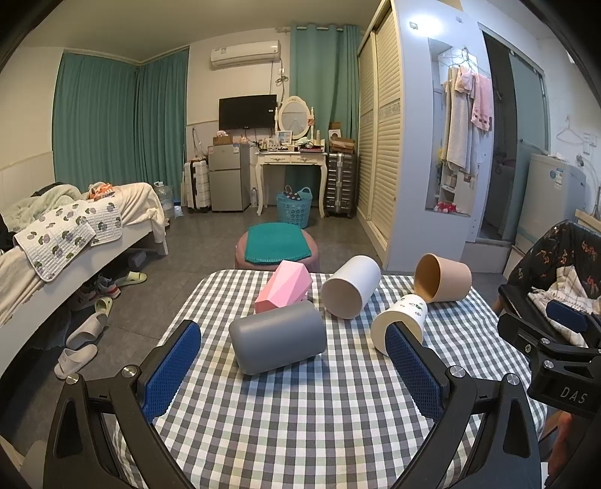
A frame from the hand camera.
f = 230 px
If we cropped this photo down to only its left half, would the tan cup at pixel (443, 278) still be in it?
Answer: No
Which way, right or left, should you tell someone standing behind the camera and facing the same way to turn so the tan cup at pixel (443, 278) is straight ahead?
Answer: Right
